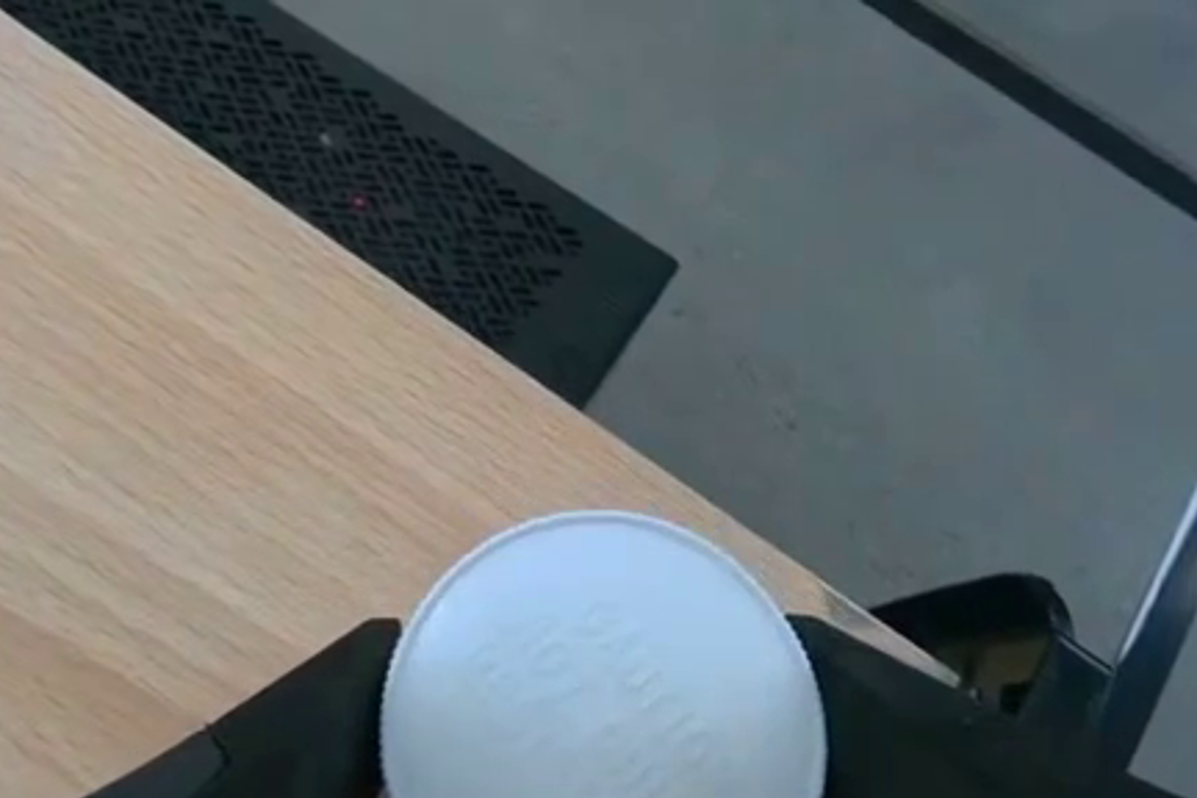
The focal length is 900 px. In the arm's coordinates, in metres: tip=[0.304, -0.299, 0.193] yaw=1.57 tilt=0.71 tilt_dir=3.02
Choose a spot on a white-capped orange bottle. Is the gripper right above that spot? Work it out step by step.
White-capped orange bottle: at (597, 741)
Spot straight below the gripper: (591, 656)
Offset right in the picture ≈ -0.005 m
Offset up in the picture ≈ -0.012 m
Picture right, in the arm's axes = (cos(yaw), sin(yaw)) = (cos(1.57), sin(1.57)) = (0.001, 1.000)
Picture up, in the arm's axes = (-sin(yaw), cos(yaw)) = (-1.000, 0.001)
Move = offset right · picture right + offset up · picture up = -0.005 · (0.001, 1.000) + (-0.012) · (-1.000, 0.001) = (0.012, -0.005) m
Goal = tip + move = (0.304, -0.299) + (0.012, -0.005) = (0.316, -0.304) m
Distance to move = √(0.012² + (-0.005)²) = 0.013 m
Lined up (within 0.02 m)? 0.013 < 0.02, so yes
